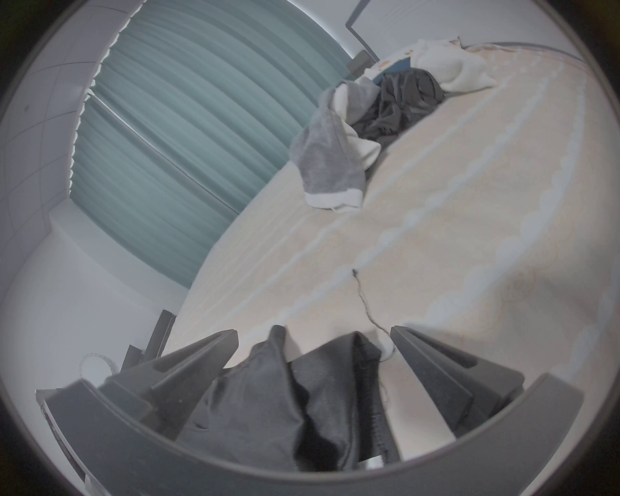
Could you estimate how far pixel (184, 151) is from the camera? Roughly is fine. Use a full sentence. The distance between the lens and pixel (184, 151) is 117 centimetres.
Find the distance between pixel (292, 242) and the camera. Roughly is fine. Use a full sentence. The estimated depth of pixel (292, 242) from the camera is 28 centimetres.
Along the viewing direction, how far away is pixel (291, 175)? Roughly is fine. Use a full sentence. Judging by eye, pixel (291, 175) is 64 centimetres from the camera.
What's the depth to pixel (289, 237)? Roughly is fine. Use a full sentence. The range from the camera to pixel (289, 237) is 30 centimetres.
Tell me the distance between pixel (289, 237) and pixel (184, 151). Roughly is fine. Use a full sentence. A straight line from pixel (289, 237) to pixel (184, 151) would be 165 centimetres long.
